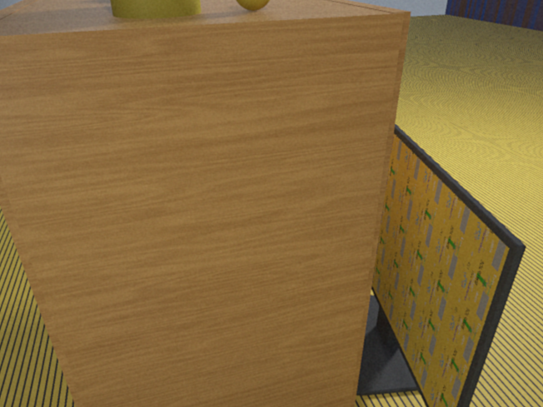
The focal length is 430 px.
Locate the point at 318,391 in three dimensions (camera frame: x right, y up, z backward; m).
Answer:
(0.062, -0.248, -0.567)

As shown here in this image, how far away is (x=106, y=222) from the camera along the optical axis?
362 millimetres

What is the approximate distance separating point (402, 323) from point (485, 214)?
0.921ft

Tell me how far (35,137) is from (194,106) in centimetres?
11.9

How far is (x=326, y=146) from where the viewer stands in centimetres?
39.2

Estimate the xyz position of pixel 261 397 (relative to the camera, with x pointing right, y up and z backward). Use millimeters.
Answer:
(-12, -243, -538)

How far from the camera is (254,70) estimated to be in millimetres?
339

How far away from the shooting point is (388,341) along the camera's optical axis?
2.456 feet

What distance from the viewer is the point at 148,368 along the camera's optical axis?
456mm

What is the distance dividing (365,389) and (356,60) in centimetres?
53.2

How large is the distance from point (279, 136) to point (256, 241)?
0.354ft

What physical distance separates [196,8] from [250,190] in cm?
16.2

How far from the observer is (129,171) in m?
0.347

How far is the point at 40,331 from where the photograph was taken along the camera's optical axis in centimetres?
80.5

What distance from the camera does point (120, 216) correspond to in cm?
36.3

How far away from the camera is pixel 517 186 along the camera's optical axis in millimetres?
1303

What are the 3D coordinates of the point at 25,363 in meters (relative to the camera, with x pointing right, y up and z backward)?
(-0.430, -0.279, -0.741)

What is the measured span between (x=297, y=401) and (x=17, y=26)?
1.686ft
